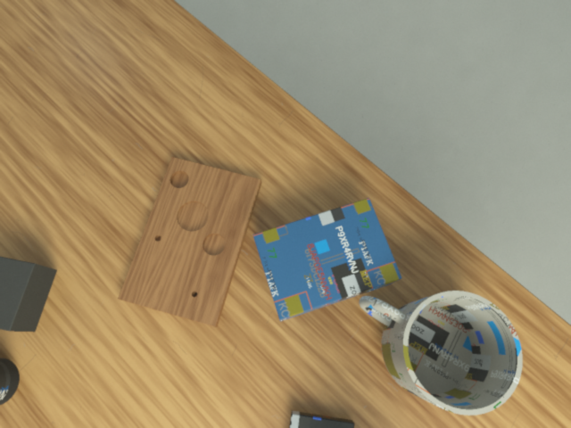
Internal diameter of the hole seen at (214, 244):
1 inch
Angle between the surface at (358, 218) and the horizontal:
0 deg
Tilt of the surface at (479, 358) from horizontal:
89 deg
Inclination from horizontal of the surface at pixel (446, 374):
0 deg
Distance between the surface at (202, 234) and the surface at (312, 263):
5 inches
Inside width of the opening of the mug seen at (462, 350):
3 inches
